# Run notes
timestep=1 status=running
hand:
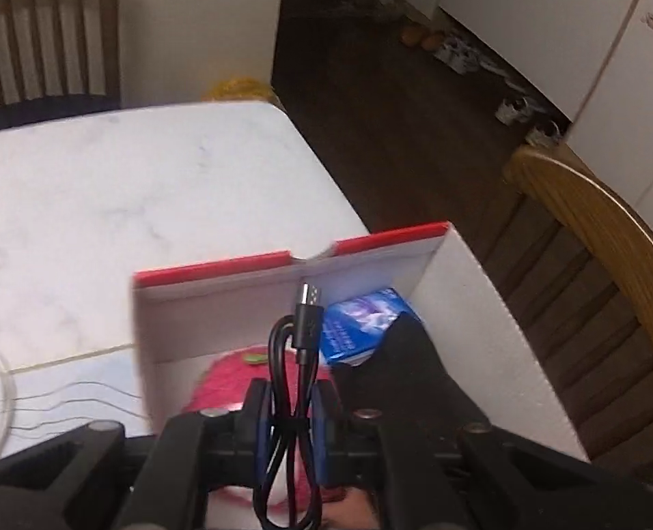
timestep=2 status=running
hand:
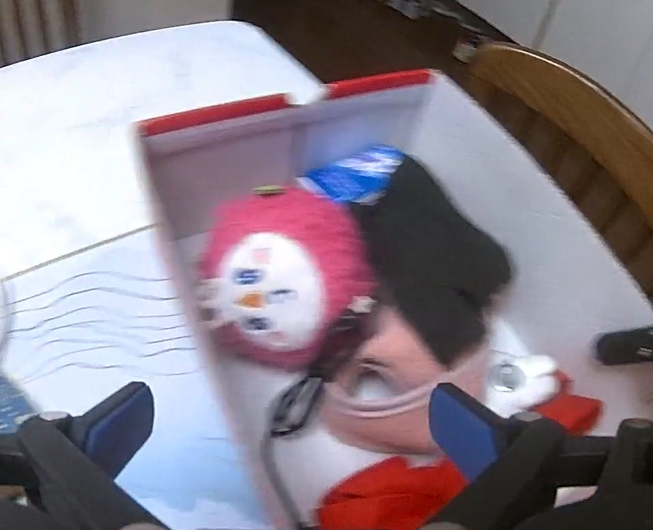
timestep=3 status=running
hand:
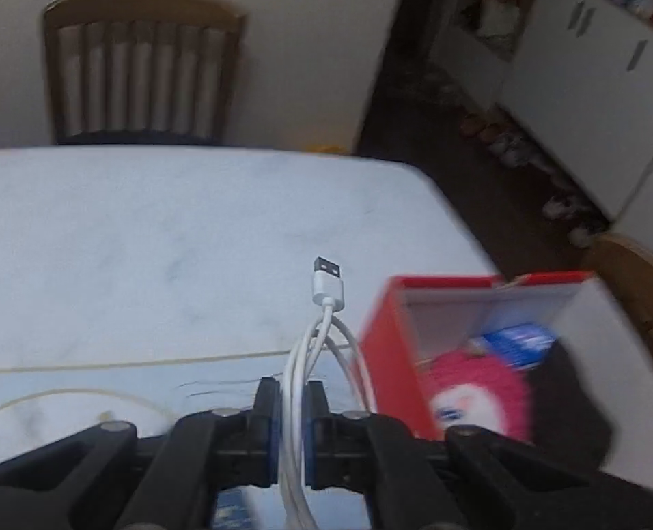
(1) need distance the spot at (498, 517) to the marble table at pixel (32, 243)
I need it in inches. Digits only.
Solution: 17.8
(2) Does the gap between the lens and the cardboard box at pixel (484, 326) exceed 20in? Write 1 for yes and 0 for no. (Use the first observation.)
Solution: 0
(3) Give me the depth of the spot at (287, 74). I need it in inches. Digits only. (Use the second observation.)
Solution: 18.2
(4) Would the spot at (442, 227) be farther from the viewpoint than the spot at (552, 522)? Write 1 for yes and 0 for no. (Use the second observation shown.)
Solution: 1
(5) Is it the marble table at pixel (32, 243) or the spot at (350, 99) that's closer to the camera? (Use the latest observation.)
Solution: marble table at pixel (32, 243)
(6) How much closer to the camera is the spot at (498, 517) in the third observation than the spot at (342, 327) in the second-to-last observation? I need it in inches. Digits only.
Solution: 7.1
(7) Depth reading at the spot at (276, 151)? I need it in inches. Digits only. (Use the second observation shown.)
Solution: 11.8
